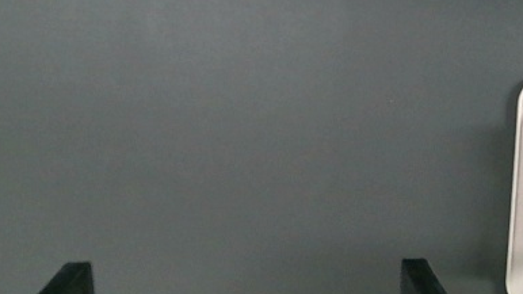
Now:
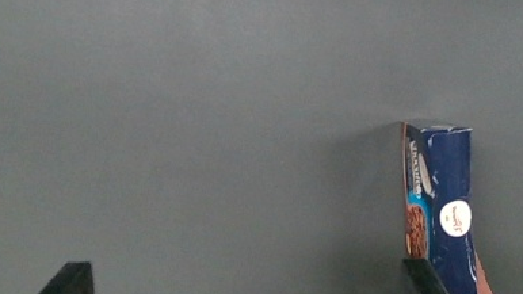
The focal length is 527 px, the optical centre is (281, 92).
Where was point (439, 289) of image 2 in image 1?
on the gripper
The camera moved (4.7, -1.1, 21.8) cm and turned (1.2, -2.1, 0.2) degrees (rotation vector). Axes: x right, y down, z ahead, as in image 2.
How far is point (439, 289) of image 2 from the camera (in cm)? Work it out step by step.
In image 1: it moves with the camera, so can't triangulate
Estimated depth ~ 12.7 cm
